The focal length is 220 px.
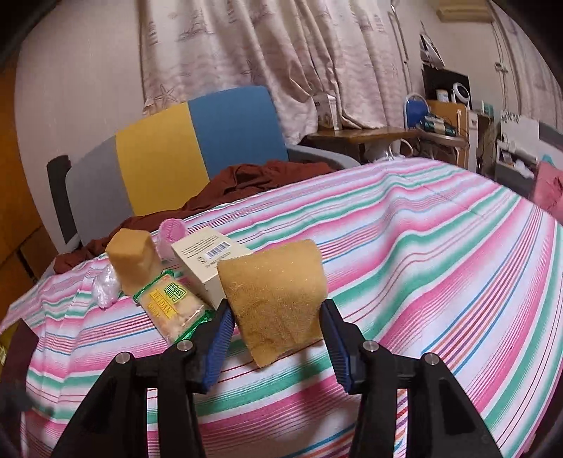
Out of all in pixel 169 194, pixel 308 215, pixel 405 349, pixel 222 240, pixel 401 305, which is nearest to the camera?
pixel 405 349

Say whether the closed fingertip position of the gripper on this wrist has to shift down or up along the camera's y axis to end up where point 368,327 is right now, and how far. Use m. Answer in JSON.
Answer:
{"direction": "down", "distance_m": 0.025}

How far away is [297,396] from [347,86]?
1.336 m

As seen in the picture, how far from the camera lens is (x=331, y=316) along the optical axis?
0.100m

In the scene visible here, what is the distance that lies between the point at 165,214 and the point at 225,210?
6.15 inches

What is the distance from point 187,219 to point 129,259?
0.691 ft

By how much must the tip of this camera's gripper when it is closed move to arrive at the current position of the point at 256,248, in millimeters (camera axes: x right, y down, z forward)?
(-26, -33, 142)

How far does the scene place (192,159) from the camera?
0.808m

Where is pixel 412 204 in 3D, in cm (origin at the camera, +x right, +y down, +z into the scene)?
(20.4, -6.3, 27.3)

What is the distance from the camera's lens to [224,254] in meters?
0.183

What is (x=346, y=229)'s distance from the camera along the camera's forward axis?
10.47 inches

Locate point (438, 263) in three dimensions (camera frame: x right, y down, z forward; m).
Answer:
(0.167, 0.018, 0.177)

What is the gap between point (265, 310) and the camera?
0.106m

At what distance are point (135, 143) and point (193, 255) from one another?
0.882 metres

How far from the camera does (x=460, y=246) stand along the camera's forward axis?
18.6cm

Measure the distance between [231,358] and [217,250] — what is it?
0.313 ft

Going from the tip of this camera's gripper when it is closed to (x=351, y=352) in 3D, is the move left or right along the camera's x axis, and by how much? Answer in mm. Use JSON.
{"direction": "right", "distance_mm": 28}

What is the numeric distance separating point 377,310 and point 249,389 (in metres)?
0.113

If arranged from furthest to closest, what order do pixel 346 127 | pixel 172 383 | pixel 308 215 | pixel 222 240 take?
pixel 346 127
pixel 308 215
pixel 222 240
pixel 172 383

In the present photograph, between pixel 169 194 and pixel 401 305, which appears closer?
pixel 401 305

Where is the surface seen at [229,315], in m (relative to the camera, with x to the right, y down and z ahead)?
(-0.024, 0.035, 0.104)

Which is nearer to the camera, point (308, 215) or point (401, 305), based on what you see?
point (401, 305)

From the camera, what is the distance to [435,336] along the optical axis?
117 mm

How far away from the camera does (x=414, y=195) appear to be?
30.5 cm

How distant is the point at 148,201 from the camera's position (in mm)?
804

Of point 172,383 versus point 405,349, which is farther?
point 405,349

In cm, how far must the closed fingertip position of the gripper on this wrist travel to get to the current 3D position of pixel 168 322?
10.8
